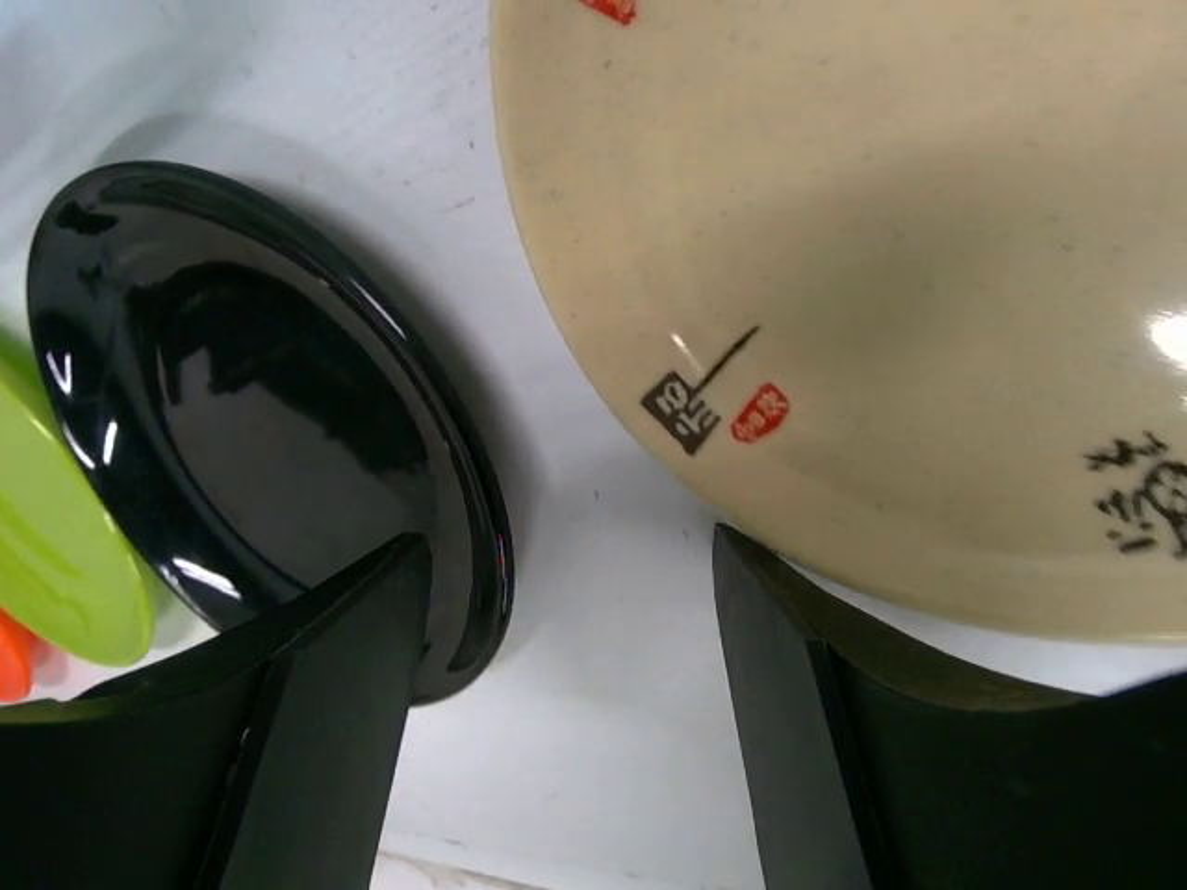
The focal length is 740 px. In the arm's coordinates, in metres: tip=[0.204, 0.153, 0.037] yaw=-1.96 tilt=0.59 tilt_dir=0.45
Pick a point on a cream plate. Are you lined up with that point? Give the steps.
Cream plate: at (859, 245)
Spot straight below the gripper: (601, 511)
Offset right in the image ≈ 0.046 m
Offset up in the image ≈ 0.063 m
Image right, in the arm's axes = (cos(yaw), sin(yaw)) = (cos(-1.96), sin(-1.96)) = (-0.379, -0.925)
Image up, in the arm's axes = (-sin(yaw), cos(yaw)) = (0.925, -0.379)
Move = offset right * image right + offset up * image up = 0.046 * (-0.379, -0.925) + 0.063 * (0.925, -0.379) = (0.041, -0.066) m
New position = tip + move = (0.204, 0.153) + (0.041, -0.066) = (0.245, 0.087) m
Length of the move = sqrt(0.041^2 + (-0.066)^2) = 0.078 m
Lined up (within 0.02 m)? 0.078 >= 0.02, so no
